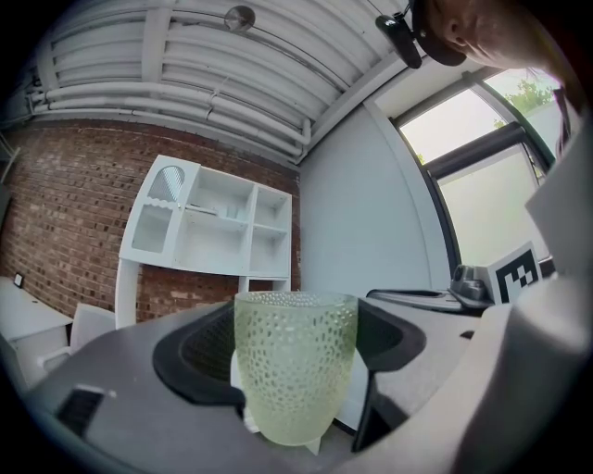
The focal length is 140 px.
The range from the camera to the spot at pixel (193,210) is 669 mm.
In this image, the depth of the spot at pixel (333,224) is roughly 1117 mm.
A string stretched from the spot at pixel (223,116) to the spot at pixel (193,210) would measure 966 mm.
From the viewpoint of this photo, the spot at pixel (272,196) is 1091 mm away.
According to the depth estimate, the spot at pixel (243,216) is 1028 mm from the camera.
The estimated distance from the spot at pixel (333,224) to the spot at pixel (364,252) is 365 mm.
